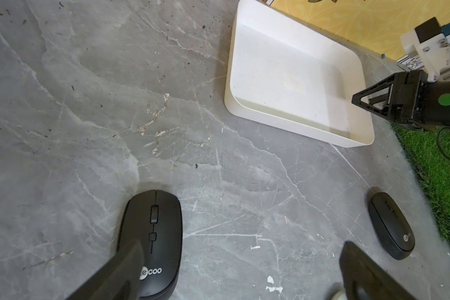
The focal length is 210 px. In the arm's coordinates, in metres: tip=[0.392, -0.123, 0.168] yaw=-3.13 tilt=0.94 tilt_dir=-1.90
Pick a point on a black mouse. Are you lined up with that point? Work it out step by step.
Black mouse: at (151, 240)
Spot straight below the gripper: (179, 239)
Error right in the image ≈ -0.027 m
Error up in the image ≈ -0.001 m
Image right, in the arm's axes = (cos(yaw), sin(yaw)) = (cos(-3.13), sin(-3.13)) = (-1.000, -0.012)
Image up, in the arm's axes = (-sin(yaw), cos(yaw)) = (0.012, -1.000)
Move = error right · image right + error up · image up = -0.027 · (-1.000, -0.012) + (-0.001) · (0.012, -1.000) = (0.027, 0.001) m
Target = tip + move = (0.392, -0.123) + (0.027, 0.001) = (0.419, -0.122) m
Length of the move = √(0.027² + 0.001²) = 0.027 m
Lined up (within 0.02 m)? 0.027 ≥ 0.02, so no
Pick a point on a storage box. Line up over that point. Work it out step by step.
Storage box: at (292, 79)
Spot straight below the gripper: (179, 239)
Error right in the image ≈ 0.183 m
Error up in the image ≈ 0.245 m
Image right, in the arm's axes = (cos(yaw), sin(yaw)) = (cos(-3.13), sin(-3.13)) = (-1.000, -0.012)
Image up, in the arm's axes = (-sin(yaw), cos(yaw)) = (0.012, -1.000)
Move = error right · image right + error up · image up = 0.183 · (-1.000, -0.012) + 0.245 · (0.012, -1.000) = (-0.180, -0.247) m
Target = tip + move = (0.392, -0.123) + (-0.180, -0.247) = (0.212, -0.370) m
Length of the move = √((-0.180)² + (-0.247)²) = 0.306 m
Already lined up (within 0.02 m)? 0.306 ≥ 0.02, so no
